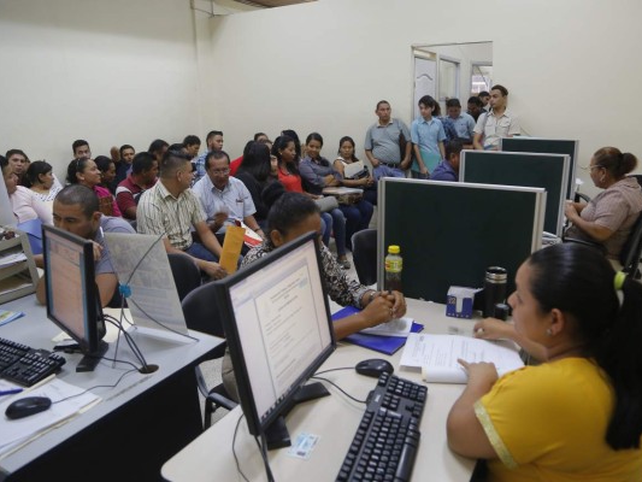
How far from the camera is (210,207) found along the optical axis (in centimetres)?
396

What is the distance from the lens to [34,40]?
16.5ft

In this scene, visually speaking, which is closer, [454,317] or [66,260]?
[66,260]

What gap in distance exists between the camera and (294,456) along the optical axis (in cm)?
112

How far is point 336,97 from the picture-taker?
6258 millimetres

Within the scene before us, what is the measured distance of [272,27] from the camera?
21.3ft

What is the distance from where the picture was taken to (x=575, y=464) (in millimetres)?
985

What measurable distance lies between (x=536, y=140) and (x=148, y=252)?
3.32 metres

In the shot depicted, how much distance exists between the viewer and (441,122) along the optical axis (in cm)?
589

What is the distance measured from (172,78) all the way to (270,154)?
8.74ft

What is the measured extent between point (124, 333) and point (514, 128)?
15.4 feet

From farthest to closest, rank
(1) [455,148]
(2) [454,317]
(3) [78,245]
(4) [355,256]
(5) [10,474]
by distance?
(1) [455,148]
(4) [355,256]
(2) [454,317]
(3) [78,245]
(5) [10,474]

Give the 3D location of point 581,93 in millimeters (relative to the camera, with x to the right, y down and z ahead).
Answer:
(2648, -1501, 4954)

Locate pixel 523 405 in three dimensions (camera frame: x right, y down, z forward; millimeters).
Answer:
(405, 329, 977)

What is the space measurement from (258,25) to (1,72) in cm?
311

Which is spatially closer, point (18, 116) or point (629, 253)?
point (629, 253)

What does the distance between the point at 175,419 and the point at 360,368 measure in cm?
84

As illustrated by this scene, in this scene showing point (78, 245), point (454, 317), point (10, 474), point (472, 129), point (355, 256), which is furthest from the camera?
point (472, 129)

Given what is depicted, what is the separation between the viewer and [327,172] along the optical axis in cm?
564

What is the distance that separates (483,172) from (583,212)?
0.69m

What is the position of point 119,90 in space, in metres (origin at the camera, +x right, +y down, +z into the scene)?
(-2.37, -1.77, 5.90)

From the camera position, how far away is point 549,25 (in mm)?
4928

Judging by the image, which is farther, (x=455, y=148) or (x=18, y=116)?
(x=18, y=116)
